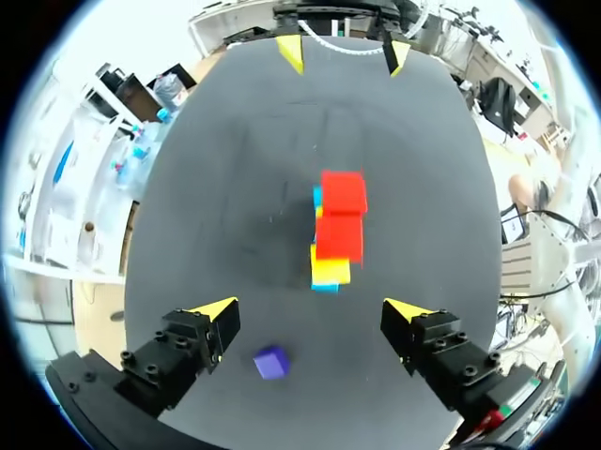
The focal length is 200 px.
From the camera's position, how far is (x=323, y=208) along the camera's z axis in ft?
0.44

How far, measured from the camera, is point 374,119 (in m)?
0.29

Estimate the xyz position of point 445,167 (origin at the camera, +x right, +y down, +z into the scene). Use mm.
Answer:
(226, -103, 260)

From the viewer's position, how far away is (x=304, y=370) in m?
0.21

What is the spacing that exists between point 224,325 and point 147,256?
0.29 metres

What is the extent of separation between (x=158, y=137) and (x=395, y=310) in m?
1.39

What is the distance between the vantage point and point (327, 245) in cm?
14.4

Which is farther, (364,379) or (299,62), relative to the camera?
(364,379)

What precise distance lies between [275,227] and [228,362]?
0.678ft

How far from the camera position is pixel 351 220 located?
14.5 centimetres

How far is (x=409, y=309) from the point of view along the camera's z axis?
8.4cm

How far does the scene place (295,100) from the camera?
0.31 meters

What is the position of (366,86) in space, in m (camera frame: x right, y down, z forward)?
(0.114, -0.286, 0.309)

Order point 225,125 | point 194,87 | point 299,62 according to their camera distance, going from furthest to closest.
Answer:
1. point 194,87
2. point 225,125
3. point 299,62

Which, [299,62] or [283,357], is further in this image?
[283,357]

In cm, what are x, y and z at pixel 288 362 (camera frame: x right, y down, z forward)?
(-2.7, 17.1, 21.1)

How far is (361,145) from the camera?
27.5cm

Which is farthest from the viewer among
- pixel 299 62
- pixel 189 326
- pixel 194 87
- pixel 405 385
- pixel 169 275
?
pixel 194 87

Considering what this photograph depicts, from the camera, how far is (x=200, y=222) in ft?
0.86

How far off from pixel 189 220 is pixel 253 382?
25.9 centimetres

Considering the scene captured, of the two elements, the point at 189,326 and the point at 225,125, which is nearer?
the point at 189,326

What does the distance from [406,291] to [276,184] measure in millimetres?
227

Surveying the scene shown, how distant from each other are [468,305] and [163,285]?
47.4cm
